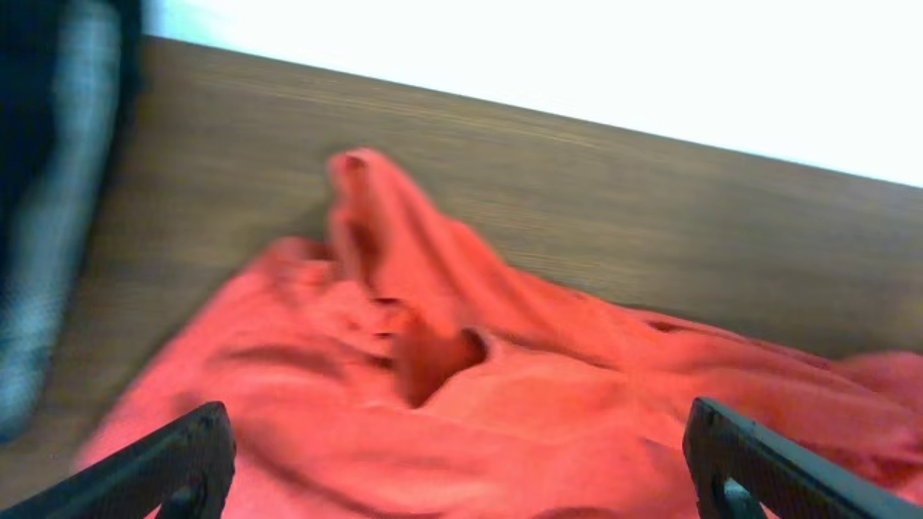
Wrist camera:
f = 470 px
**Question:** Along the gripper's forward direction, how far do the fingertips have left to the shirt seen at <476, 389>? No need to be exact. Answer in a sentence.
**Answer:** I'd say 105 millimeters.

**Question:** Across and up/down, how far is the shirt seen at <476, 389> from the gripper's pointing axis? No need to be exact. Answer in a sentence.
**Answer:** It's 7 millimeters right and 83 millimeters down.

